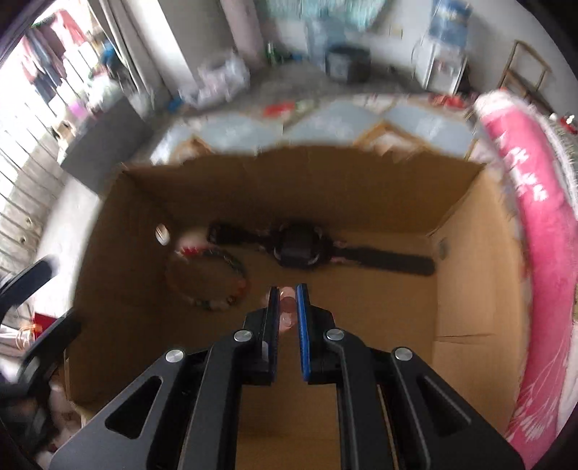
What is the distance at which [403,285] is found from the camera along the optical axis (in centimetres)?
18.2

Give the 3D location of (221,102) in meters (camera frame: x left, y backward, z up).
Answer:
(0.390, -1.106, 0.835)

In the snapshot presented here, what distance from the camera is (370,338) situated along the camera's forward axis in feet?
0.556

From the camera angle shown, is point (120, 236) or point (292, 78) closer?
point (120, 236)

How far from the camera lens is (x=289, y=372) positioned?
16.8cm

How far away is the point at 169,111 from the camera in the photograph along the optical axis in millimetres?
1185

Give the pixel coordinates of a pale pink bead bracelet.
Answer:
(287,307)

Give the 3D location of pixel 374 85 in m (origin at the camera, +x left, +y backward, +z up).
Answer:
(-0.521, -1.013, 0.934)

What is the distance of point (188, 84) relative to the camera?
1069mm

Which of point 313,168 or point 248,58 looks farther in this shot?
point 248,58

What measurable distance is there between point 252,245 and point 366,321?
12.8 cm

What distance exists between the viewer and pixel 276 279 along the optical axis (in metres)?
0.203

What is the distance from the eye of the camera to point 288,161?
0.142 meters

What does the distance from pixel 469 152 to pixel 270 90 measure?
1201mm

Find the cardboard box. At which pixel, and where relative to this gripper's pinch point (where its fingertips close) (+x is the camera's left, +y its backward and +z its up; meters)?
(466, 274), offset (-0.138, -0.002, 0.012)

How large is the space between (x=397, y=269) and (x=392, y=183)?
82 millimetres

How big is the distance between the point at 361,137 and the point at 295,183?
6.88 inches

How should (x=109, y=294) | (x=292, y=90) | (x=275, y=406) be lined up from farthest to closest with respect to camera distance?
1. (x=292, y=90)
2. (x=275, y=406)
3. (x=109, y=294)

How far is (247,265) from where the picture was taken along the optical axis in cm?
21.2

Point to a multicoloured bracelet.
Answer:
[216,278]

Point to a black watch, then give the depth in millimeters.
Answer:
(299, 248), 199 millimeters
